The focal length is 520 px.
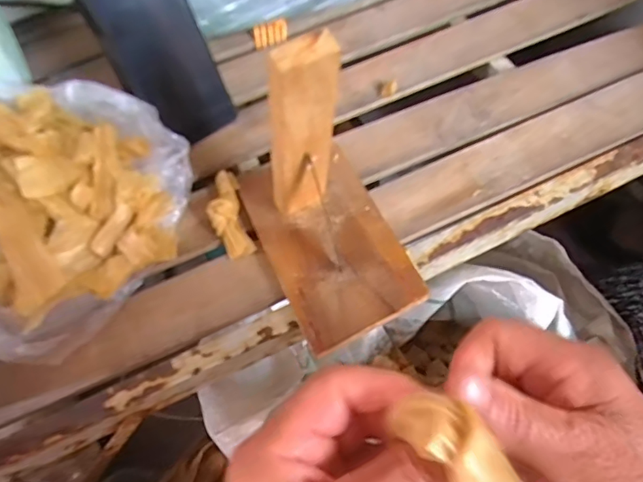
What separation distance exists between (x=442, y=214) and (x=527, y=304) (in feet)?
0.33

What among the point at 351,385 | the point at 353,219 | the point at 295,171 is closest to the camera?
the point at 351,385

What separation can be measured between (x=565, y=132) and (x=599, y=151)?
3.4 cm

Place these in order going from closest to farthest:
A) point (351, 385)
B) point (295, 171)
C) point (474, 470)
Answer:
point (474, 470)
point (351, 385)
point (295, 171)

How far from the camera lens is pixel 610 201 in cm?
76.4

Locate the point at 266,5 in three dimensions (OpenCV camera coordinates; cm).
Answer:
(-5.8, -24.7, 53.8)

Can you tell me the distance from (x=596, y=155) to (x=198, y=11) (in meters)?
0.41

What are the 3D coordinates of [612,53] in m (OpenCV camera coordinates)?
(0.301, -0.195, 0.534)

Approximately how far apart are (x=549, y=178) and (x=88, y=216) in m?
0.40

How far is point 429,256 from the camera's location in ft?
1.39

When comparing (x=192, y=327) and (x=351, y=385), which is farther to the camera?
(x=192, y=327)

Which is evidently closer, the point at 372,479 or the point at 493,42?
the point at 372,479

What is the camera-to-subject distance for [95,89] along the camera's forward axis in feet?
1.54

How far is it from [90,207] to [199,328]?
0.445 ft

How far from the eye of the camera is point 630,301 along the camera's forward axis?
17.97 inches

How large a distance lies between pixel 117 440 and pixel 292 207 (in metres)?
0.24

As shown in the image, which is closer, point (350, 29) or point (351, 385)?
point (351, 385)

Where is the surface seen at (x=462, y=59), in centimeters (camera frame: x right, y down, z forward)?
(14.7, -18.9, 53.7)

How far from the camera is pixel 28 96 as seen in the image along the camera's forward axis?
0.50 meters

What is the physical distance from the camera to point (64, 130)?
454mm

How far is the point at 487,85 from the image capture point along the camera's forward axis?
510 millimetres

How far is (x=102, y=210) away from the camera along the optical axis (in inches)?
16.65

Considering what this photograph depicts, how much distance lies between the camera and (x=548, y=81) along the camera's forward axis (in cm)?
51.6
